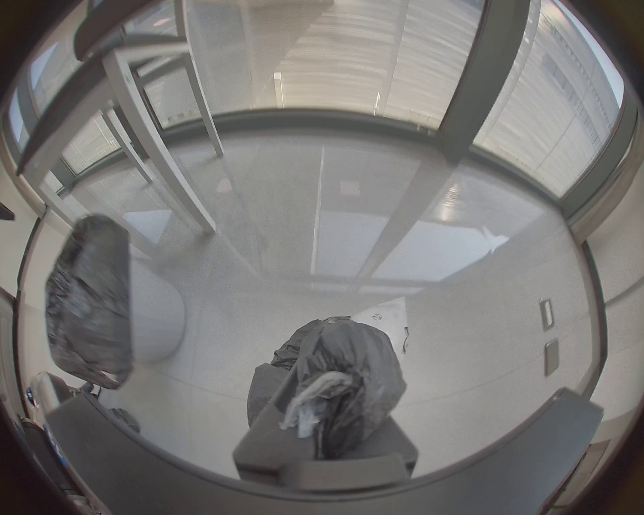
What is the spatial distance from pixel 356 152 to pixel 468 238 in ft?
1.571

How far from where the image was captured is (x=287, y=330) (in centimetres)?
31.7

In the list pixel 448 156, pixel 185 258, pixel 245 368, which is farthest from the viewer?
pixel 448 156

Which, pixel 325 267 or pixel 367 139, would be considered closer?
pixel 325 267

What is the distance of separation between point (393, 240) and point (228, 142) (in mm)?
749

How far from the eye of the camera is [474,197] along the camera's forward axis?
0.508 meters

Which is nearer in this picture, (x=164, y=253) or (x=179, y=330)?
(x=179, y=330)

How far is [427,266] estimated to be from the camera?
0.381 meters

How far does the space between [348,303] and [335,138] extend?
633 mm

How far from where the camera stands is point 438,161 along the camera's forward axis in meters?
0.588

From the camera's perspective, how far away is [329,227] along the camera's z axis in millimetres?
419

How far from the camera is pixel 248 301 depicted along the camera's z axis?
33.8 cm

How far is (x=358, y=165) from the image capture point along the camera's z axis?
1.753ft

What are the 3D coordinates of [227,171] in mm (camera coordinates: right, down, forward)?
(-324, -296, 514)

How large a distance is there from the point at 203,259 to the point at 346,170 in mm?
489

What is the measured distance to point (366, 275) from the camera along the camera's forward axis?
14.51 inches

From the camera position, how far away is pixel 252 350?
0.974 feet

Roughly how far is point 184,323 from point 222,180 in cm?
44.2

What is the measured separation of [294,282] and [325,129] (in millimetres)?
643

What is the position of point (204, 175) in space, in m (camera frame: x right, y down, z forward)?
(-0.413, -0.291, 0.508)

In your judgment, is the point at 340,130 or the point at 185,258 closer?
the point at 185,258

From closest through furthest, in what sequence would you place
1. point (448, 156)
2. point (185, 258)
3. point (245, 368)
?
point (245, 368)
point (185, 258)
point (448, 156)

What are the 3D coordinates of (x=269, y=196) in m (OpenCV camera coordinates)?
(-0.145, -0.172, 0.462)
